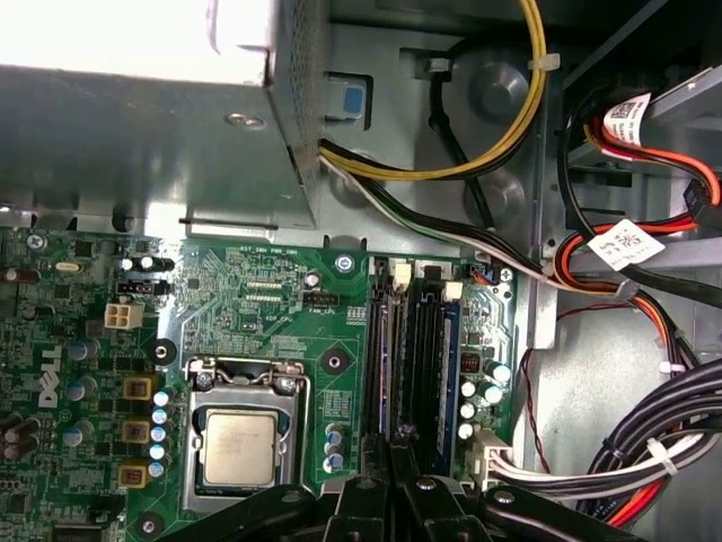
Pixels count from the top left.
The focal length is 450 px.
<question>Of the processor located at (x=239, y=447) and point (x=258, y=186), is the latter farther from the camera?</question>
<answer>No</answer>
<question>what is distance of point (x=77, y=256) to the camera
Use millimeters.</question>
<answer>191 mm</answer>
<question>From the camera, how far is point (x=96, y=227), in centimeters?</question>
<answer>20.0 cm</answer>
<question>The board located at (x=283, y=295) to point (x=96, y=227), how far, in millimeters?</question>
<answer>91 mm</answer>
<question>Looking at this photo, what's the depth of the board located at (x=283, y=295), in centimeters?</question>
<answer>19.6 cm</answer>
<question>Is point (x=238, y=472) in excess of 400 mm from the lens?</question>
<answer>No</answer>
